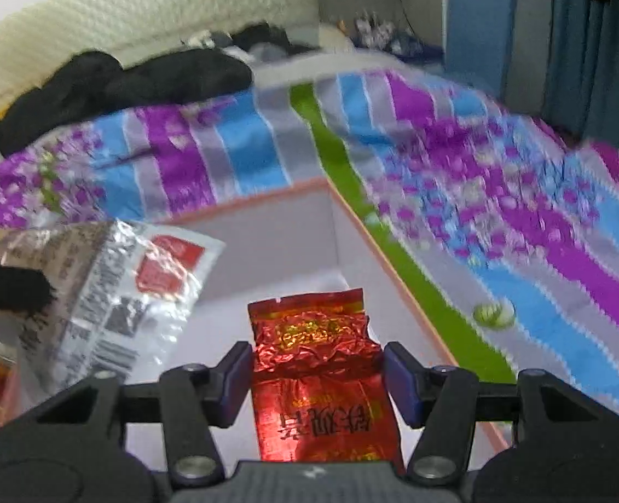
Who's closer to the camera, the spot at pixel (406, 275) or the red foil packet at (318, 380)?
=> Looking at the spot at pixel (406, 275) and the red foil packet at (318, 380), the camera sits closer to the red foil packet at (318, 380).
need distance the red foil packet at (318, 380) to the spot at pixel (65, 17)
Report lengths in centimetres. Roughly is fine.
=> A straight line from the red foil packet at (318, 380) to the spot at pixel (65, 17) would be 197 centimeters long.
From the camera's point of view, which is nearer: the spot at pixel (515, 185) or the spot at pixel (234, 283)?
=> In the depth comparison of the spot at pixel (515, 185) and the spot at pixel (234, 283), the closer one is the spot at pixel (234, 283).
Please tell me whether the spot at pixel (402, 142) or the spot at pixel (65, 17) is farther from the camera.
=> Between the spot at pixel (402, 142) and the spot at pixel (65, 17), the one lying at greater depth is the spot at pixel (65, 17).
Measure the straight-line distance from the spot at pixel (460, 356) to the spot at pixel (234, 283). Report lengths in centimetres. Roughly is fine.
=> The 3D distance between the spot at pixel (460, 356) and the spot at pixel (234, 283) comes to 25 centimeters.
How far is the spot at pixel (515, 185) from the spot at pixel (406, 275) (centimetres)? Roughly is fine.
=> Straight-line distance, the spot at pixel (515, 185) to the spot at pixel (406, 275): 24 centimeters.
